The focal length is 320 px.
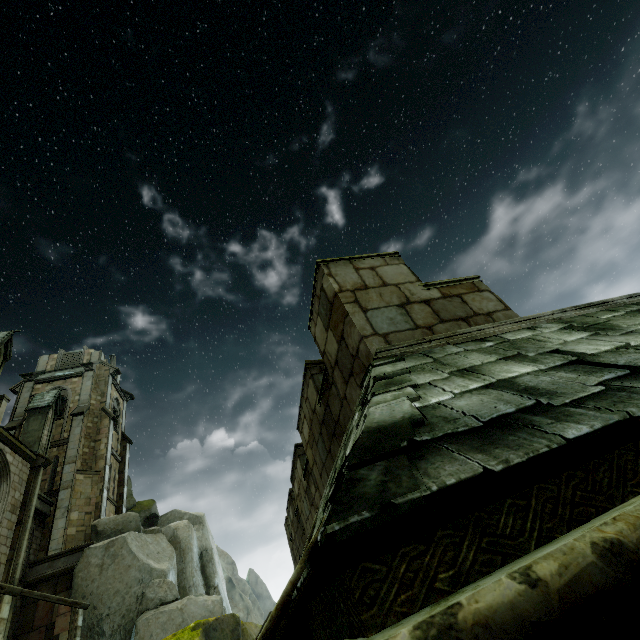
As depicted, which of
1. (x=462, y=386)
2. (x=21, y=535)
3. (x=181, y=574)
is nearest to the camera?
(x=462, y=386)

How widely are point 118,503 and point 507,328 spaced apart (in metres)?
31.2

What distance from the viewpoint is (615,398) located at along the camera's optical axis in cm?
165

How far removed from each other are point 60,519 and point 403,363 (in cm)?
2607

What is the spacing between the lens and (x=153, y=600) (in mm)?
16422

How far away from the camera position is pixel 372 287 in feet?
13.9

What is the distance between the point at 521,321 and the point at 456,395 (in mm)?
2404

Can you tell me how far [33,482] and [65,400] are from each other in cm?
852

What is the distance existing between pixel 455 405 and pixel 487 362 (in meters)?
0.92

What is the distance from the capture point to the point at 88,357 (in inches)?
1144

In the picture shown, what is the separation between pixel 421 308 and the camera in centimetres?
404

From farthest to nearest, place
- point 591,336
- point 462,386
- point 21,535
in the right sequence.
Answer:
1. point 21,535
2. point 591,336
3. point 462,386

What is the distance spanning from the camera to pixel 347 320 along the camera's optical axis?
3836 millimetres

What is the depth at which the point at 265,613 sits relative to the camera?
6644 cm

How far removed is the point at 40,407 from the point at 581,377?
27.9 meters

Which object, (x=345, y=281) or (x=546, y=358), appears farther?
(x=345, y=281)

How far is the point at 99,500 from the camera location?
21312 millimetres

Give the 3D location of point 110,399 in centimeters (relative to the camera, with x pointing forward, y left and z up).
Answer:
(2723, 1783, -677)

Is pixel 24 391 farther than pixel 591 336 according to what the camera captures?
Yes

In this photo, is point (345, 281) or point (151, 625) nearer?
point (345, 281)

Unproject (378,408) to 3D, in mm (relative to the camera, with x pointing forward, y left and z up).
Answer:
(1906, -348, -527)

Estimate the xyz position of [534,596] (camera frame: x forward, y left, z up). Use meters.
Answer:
(0.74, -0.50, -0.64)

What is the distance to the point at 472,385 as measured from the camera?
2.16 metres
